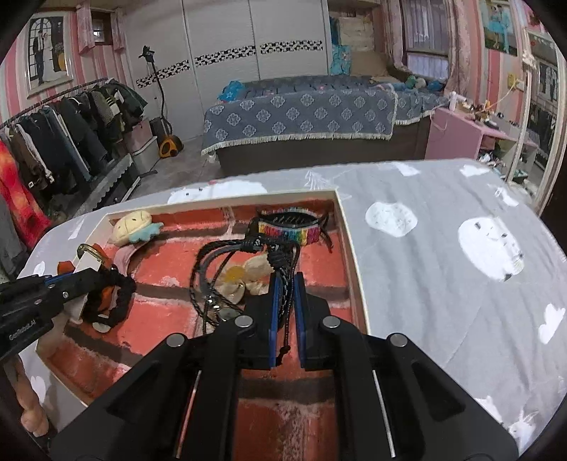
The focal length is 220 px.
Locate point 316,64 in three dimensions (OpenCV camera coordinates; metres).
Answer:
(0.491, -2.351, 2.542)

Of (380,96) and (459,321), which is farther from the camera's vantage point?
(380,96)

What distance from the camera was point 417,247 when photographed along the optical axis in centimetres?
18.3

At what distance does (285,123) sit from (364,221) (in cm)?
120.2

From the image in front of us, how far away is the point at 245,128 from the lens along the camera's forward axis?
1.23 meters

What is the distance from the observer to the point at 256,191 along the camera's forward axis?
293 millimetres

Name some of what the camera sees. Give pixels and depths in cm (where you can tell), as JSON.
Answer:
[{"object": "black hair clip", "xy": [287, 218], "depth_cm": 21.2}, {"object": "rainbow-striped woven bracelet", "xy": [287, 236]}]

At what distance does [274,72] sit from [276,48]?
0.40 meters

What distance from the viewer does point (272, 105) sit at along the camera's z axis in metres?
1.17

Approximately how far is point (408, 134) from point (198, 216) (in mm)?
1674

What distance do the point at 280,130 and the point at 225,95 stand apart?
51.60 inches

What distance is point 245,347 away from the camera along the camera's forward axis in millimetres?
67

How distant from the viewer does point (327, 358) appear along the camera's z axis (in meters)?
0.06

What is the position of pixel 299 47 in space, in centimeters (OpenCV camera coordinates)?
(23.6, -252.5, 235.0)

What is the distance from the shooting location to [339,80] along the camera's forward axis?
7.880 feet

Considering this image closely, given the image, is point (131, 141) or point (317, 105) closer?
point (317, 105)

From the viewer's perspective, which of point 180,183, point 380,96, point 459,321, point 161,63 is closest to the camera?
point 459,321

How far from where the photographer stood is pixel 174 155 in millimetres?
2621
